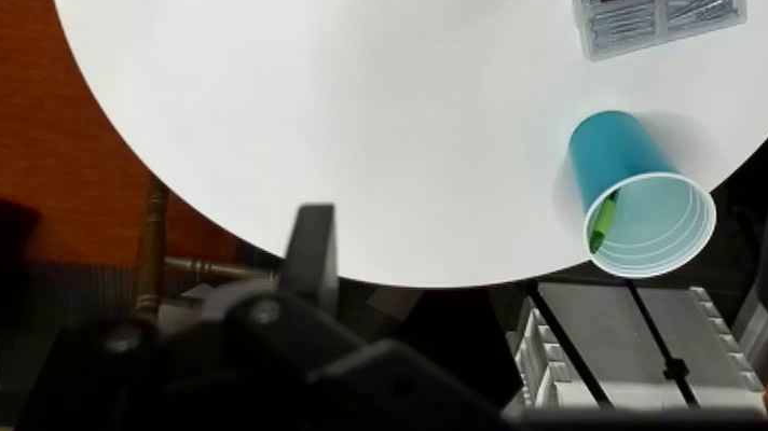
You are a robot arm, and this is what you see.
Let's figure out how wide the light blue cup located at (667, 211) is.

0.084 metres

